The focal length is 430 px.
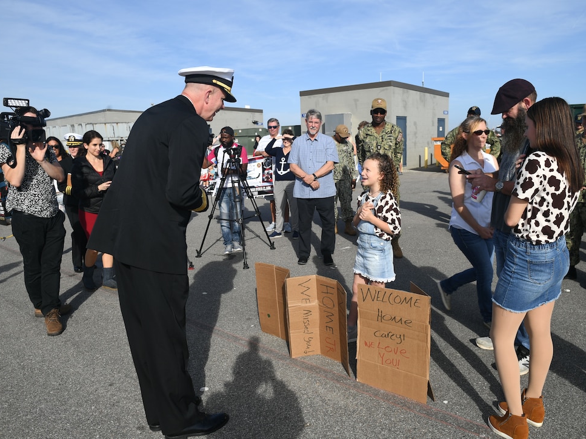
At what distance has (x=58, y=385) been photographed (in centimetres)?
324

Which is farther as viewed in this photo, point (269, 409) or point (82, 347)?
point (82, 347)

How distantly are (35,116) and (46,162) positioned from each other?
1.42ft

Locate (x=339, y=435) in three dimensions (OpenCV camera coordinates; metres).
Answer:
(0.27, 1.27, 2.49)

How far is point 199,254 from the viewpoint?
6.55m

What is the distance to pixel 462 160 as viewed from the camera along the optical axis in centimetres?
337

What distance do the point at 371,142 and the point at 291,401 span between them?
15.6ft

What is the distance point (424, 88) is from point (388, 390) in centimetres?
2210

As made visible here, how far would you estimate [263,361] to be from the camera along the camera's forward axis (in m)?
3.41

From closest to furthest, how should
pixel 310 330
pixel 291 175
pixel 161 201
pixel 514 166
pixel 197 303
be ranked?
pixel 161 201, pixel 514 166, pixel 310 330, pixel 197 303, pixel 291 175

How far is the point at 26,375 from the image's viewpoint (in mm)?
3433

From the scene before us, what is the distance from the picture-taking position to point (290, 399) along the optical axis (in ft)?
9.44

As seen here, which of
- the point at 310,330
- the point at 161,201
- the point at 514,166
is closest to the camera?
the point at 161,201

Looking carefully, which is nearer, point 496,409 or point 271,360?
point 496,409

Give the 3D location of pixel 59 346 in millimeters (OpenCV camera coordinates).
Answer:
(-2118, 1153, 3913)

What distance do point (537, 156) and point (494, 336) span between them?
3.33 feet

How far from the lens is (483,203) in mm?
3347

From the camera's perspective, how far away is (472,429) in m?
2.47

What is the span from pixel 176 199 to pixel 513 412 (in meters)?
2.16

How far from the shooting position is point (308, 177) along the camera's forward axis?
571cm

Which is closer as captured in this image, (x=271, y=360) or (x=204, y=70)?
(x=204, y=70)

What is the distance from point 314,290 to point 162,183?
1523mm

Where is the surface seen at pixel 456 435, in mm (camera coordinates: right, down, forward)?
(942, 1245, 2423)
